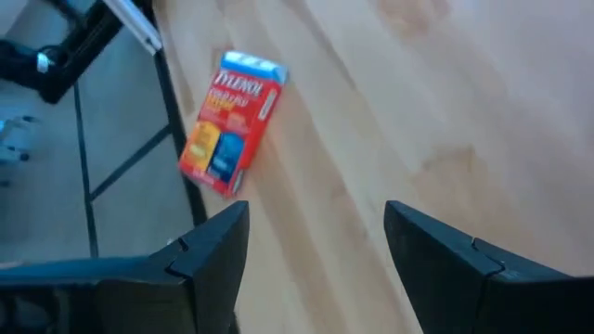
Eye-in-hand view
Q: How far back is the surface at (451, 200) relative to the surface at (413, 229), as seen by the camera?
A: roughly 114 mm
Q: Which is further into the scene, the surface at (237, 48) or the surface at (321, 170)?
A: the surface at (237, 48)
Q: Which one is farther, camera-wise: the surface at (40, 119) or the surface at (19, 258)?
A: the surface at (40, 119)
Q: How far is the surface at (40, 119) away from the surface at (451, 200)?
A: roughly 3620 mm
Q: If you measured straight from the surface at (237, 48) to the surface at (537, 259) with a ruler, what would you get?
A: roughly 317 mm
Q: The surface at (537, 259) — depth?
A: roughly 171 mm
